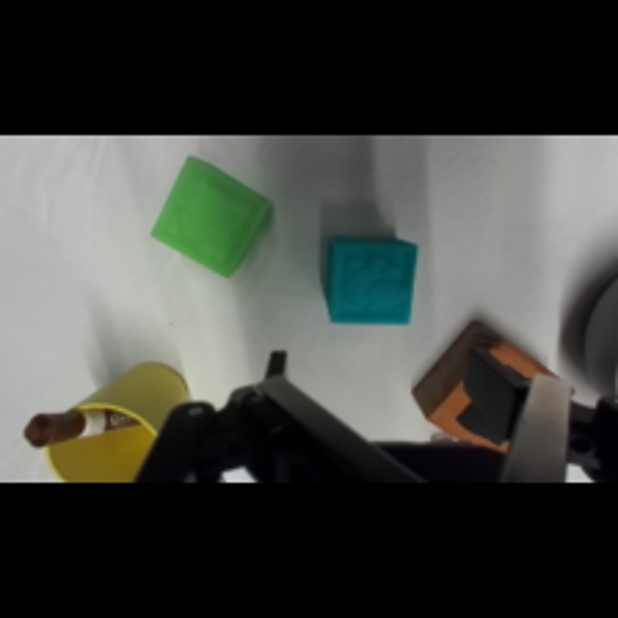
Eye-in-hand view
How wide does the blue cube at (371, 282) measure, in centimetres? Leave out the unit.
6
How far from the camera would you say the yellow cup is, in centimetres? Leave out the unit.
24
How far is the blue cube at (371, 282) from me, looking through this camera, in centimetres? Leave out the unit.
23
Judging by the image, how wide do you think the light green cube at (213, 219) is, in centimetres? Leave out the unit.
6
